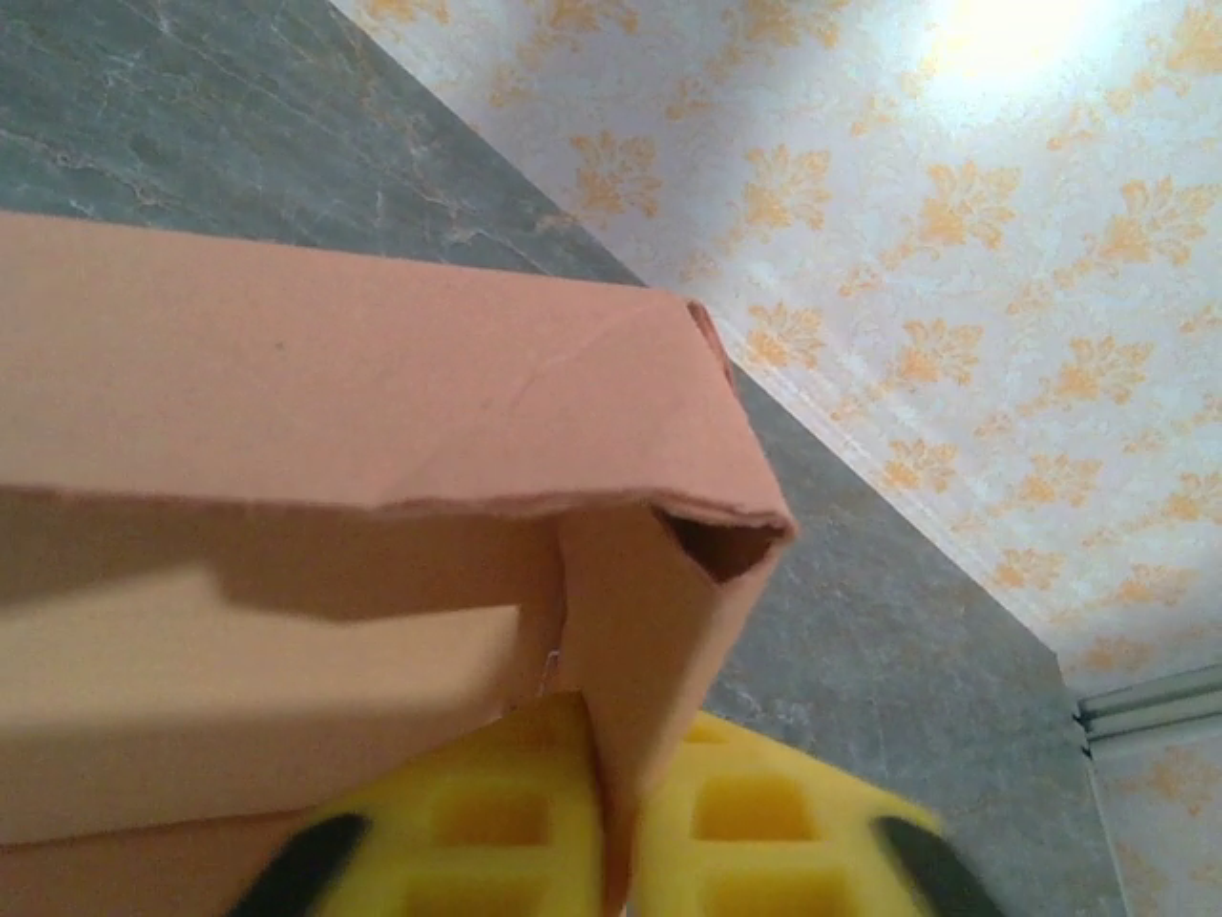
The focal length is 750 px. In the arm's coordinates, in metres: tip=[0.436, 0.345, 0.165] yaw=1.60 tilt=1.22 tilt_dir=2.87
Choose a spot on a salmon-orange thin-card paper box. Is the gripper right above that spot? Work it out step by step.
Salmon-orange thin-card paper box: pixel (287, 383)
Spot straight below the gripper: (248, 879)
Gap right in the picture ~ -0.054 m (measured parallel to the ground, though from here the point appears right of the landing spot)
Gap up in the picture ~ 0.011 m
Picture right, in the arm's axes = (cos(yaw), sin(yaw)) = (cos(1.60), sin(1.60)) = (-0.029, 1.000)
Picture up, in the arm's axes = (-sin(yaw), cos(yaw)) = (-1.000, -0.029)
Move = gap right * picture right + gap up * picture up = -0.054 * (-0.029, 1.000) + 0.011 * (-1.000, -0.029) = (-0.009, -0.054) m
Target = tip + move = (0.436, 0.345) + (-0.009, -0.054) = (0.427, 0.291) m
Distance to move = sqrt((-0.009)**2 + (-0.054)**2) = 0.055 m
Lined up (within 0.02 m)? 0.055 >= 0.02, so no
